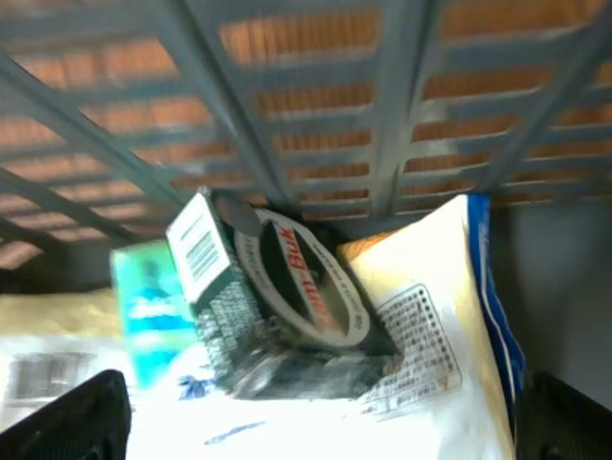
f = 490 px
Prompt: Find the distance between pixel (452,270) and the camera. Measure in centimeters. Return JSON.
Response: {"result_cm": 16.0}

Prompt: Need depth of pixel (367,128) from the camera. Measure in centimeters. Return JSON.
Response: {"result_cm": 12.0}

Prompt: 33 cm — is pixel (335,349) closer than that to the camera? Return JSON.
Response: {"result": true}

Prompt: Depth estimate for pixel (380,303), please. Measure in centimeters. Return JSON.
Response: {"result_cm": 17.1}

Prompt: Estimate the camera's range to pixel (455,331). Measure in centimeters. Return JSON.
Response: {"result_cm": 15.6}

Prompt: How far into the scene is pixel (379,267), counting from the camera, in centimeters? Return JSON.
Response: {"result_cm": 17.5}

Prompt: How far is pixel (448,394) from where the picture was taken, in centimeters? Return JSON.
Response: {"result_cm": 15.5}

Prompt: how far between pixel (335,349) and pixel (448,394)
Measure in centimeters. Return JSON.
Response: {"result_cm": 4.3}

